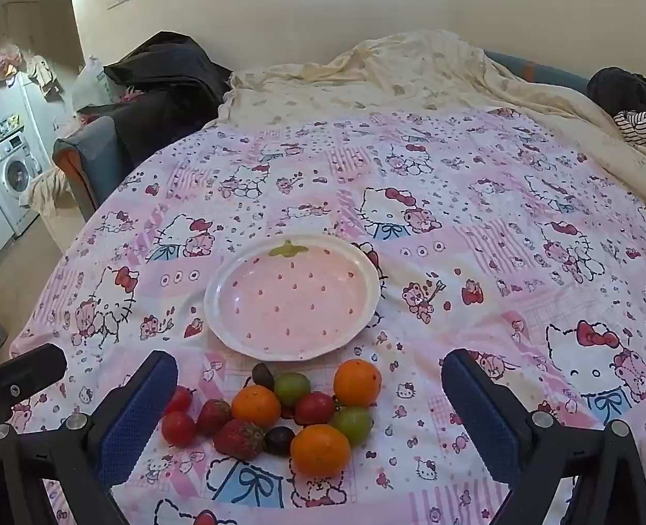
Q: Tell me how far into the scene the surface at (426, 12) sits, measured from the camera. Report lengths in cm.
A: 123.4 cm.
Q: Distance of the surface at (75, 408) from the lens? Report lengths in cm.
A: 23.8 cm.
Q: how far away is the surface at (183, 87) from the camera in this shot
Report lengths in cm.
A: 102.9 cm.
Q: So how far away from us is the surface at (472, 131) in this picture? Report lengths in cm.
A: 72.0 cm.
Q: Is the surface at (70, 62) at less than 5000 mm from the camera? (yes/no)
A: Yes.
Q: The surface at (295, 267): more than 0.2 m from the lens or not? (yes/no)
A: Yes.
